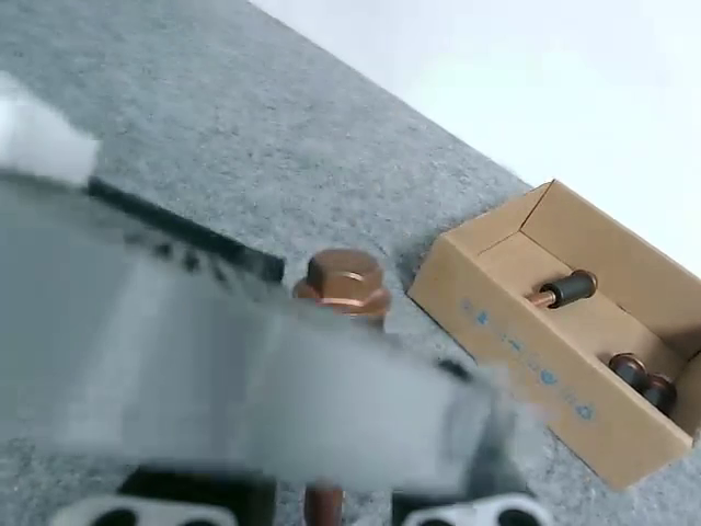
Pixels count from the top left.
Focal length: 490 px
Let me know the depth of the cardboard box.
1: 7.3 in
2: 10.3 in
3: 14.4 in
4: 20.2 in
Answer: 2
